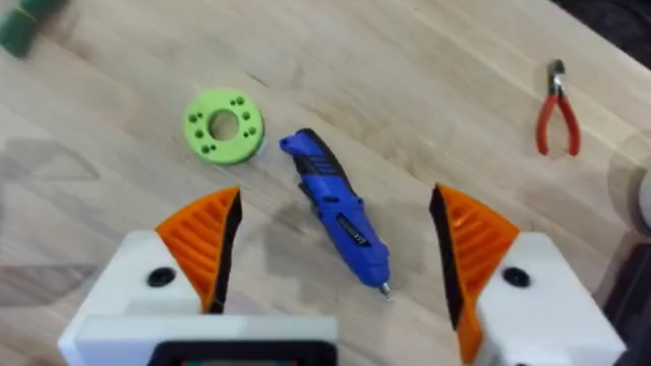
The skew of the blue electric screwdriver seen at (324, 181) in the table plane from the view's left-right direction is 59 deg.
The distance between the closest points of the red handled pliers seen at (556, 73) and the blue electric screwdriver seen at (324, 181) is 25.5cm.
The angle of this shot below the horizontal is 83 deg.
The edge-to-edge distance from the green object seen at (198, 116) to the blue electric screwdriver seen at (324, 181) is 2.2cm.
